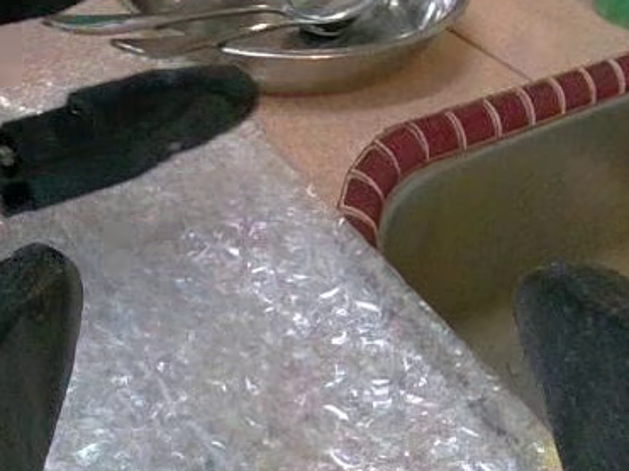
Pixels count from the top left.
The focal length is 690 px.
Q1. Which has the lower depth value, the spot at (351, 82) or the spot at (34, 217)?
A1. Looks like the spot at (34, 217).

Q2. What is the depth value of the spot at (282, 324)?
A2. The spot at (282, 324) sits about 0.177 metres away.

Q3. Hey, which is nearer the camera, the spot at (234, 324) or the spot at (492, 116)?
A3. Going with the spot at (234, 324).

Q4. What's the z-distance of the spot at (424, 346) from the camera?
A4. That's 0.174 metres.

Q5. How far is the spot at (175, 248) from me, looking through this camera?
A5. The depth is 0.196 metres.

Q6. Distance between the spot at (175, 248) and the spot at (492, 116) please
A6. Somewhere around 0.164 metres.

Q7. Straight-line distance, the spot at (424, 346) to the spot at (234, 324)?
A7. ~0.049 metres

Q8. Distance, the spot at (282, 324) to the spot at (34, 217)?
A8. I get 0.088 metres.

